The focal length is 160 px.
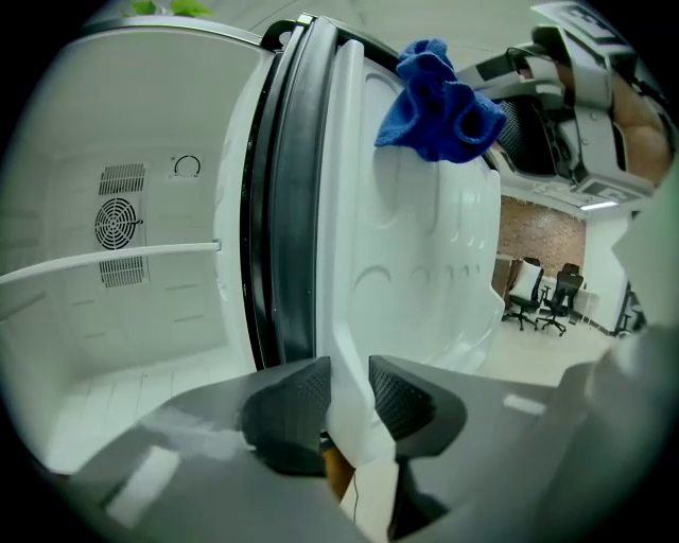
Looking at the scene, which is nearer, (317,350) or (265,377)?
(265,377)

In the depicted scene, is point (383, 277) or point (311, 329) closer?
point (311, 329)

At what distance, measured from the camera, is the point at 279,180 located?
85 millimetres

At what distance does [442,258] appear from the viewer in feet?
0.55

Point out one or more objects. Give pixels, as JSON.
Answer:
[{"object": "round fan grille", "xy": [117, 223]}]

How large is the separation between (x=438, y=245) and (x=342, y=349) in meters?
0.14

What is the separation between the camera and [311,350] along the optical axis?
11.4 centimetres

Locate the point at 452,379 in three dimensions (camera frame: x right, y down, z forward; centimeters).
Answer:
(5.1, 5.0, 6.1)

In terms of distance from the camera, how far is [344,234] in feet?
0.28

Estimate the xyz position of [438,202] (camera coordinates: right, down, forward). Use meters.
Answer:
(0.099, -0.079, 0.148)

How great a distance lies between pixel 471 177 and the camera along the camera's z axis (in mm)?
178

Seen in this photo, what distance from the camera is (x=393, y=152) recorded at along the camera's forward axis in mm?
110

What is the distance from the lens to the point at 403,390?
7.0cm

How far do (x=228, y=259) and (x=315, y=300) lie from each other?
9.0 cm

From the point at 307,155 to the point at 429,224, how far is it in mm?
127

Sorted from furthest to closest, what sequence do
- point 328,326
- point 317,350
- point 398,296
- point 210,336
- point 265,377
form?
point 210,336, point 398,296, point 317,350, point 328,326, point 265,377

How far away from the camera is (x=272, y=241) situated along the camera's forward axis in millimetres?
94

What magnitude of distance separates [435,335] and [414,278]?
0.322 ft
